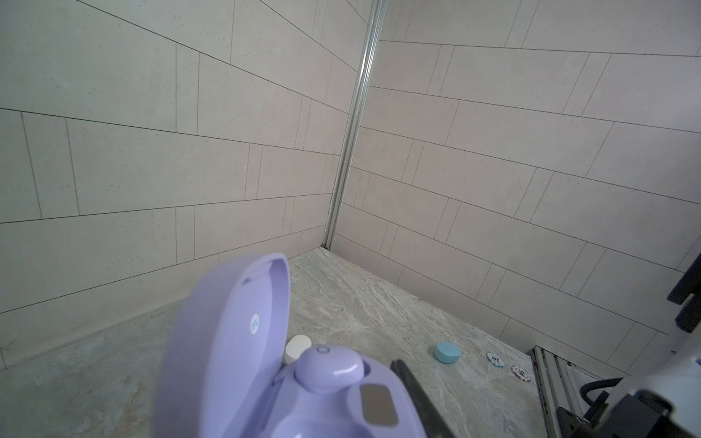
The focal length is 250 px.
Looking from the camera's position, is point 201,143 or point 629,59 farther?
point 629,59

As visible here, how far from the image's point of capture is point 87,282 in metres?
0.412

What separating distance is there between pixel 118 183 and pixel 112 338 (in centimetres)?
25.2

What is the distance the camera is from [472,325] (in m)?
0.779

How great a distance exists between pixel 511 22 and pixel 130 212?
0.935 m

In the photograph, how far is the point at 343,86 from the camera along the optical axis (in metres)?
0.767

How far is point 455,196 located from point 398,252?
10.07 inches

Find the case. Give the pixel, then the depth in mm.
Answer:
(375, 402), 68 mm

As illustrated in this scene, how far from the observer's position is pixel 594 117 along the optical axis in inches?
22.10

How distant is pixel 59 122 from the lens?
1.069 ft

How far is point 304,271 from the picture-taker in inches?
30.13

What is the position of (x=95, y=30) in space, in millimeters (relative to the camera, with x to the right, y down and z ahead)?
(-321, -252, 324)

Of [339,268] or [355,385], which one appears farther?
[339,268]

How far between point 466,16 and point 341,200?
61.8cm

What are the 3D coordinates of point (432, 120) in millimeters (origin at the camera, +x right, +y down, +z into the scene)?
(284, -318, 740)

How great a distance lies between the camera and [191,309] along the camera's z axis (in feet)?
0.212

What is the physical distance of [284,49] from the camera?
1.824 feet
